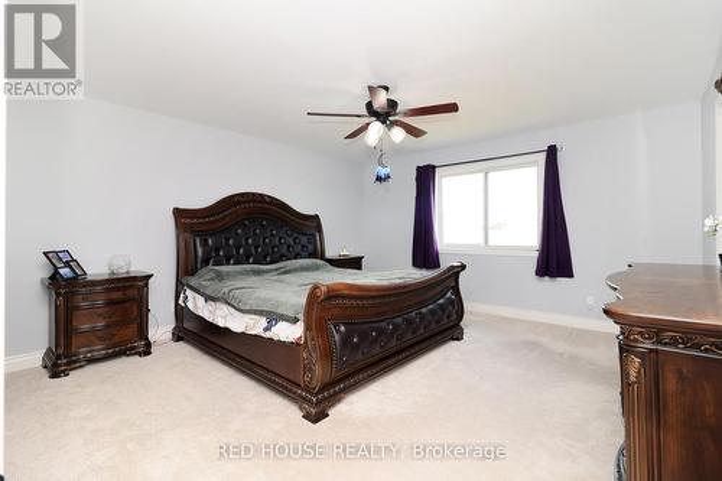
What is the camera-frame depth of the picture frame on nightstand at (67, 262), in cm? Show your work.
Edges: (42, 252), (86, 275)
True size across the line of sight ≈ 42.6 cm
Size in pixels = √((86 - 42)² + (275 - 252)²) = 50 px
Focal length ≈ 340 px
Depth = focal length × true size / size in pixels = 340 × 42.6 / 50 = 289.7 cm
